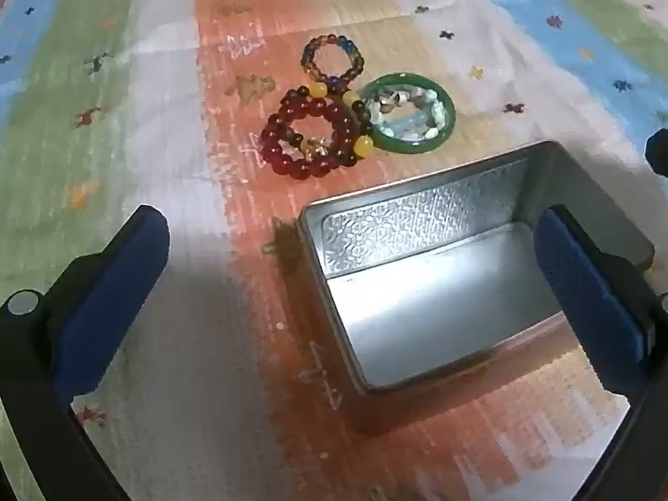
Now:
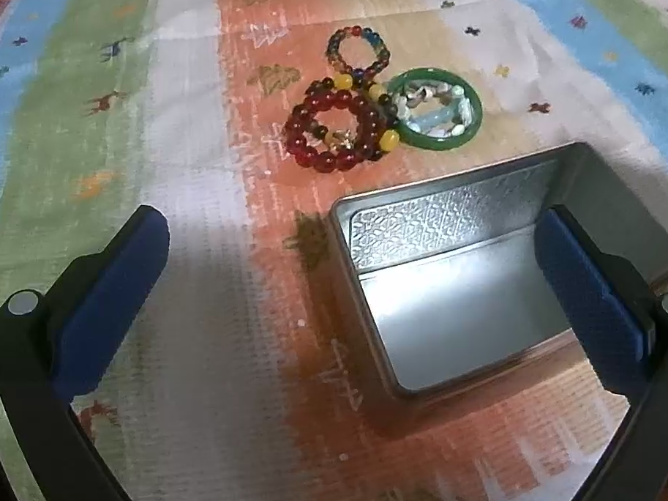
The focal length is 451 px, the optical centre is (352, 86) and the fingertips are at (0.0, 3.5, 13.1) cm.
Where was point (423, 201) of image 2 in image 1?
[393, 203]
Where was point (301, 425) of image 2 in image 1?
[284, 424]
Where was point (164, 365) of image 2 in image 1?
[151, 368]
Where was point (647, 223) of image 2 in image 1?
[619, 219]
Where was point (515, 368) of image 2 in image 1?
[486, 362]
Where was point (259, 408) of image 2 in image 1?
[242, 408]
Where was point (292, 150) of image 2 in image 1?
[268, 158]
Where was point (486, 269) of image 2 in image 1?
[461, 269]
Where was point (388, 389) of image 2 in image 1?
[357, 386]
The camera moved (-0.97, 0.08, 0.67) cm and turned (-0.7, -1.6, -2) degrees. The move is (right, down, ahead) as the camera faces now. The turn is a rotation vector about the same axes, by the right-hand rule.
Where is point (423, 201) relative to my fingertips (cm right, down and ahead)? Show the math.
Same point in image 1: (393, 203)
Lens distortion: too large to triangulate
Estimated depth: about 20.1 cm
Right of the camera: about 3.3 cm
Down from the camera: about 5.3 cm
Offset = (right, down, depth) - fingertips = (3.3, 5.3, 20.1) - (0.0, 3.5, 13.1) = (3.3, 1.8, 7.0) cm
Between the fingers? no
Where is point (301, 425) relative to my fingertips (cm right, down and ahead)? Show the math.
Same point in image 1: (284, 424)
Lens distortion: too large to triangulate
Estimated depth: about 15.8 cm
Right of the camera: about -2.2 cm
Down from the camera: about 15.1 cm
Offset = (right, down, depth) - fingertips = (-2.2, 15.1, 15.8) - (0.0, 3.5, 13.1) = (-2.2, 11.6, 2.7) cm
Between the fingers? no
